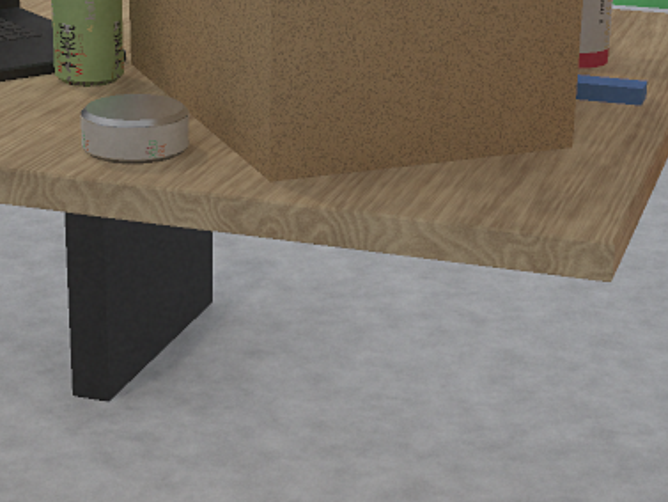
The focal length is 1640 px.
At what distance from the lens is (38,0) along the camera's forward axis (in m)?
1.818

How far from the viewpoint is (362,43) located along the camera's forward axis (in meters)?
1.223

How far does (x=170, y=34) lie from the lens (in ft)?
4.676

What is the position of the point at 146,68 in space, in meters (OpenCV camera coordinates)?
(-0.173, -0.169, 1.512)

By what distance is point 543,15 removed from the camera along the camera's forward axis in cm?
127.5

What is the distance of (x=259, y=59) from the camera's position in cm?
122.1

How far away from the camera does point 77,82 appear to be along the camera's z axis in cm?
147.5

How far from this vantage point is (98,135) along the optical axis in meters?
1.263

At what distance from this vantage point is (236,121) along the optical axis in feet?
4.226

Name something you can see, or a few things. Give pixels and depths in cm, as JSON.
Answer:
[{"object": "jar", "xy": [87, 16], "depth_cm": 145.2}, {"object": "block", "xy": [612, 89], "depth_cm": 145.1}]
